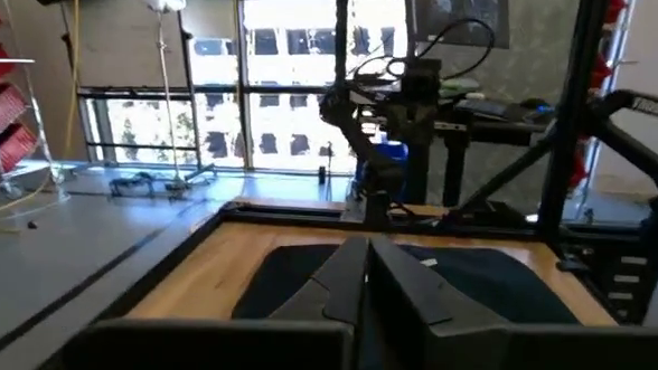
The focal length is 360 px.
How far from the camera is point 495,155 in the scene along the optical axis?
2205 mm

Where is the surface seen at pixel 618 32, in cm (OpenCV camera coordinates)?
(210.7, -110.7, 260.3)

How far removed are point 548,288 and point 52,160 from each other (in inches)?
169.46

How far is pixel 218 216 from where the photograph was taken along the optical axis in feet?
2.81

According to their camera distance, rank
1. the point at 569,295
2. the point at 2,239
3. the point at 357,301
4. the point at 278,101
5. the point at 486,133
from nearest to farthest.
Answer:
the point at 357,301 → the point at 569,295 → the point at 486,133 → the point at 2,239 → the point at 278,101

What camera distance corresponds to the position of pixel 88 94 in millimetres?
3457

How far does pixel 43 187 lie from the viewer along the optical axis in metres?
3.33

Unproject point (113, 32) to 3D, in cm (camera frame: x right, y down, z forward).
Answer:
(-191.3, -135.1, 323.9)

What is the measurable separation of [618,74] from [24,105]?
4910mm

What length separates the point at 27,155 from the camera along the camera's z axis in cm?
330.1

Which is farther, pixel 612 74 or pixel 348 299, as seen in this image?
pixel 612 74

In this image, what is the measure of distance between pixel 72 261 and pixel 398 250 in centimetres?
264.8

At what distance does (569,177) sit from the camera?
0.71 meters

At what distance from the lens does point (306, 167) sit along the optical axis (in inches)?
138.27

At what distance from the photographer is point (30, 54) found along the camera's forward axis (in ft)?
10.68

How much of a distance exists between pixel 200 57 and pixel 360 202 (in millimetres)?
2890

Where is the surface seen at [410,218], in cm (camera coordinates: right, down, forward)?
(19.0, 7.9, 84.6)

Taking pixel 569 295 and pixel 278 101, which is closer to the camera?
pixel 569 295

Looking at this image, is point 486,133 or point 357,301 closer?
point 357,301

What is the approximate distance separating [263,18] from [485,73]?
1.89 metres

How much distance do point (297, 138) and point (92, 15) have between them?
2.08 meters

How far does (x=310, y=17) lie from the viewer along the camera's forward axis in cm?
311.3

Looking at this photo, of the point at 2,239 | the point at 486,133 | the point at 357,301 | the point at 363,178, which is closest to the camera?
the point at 357,301
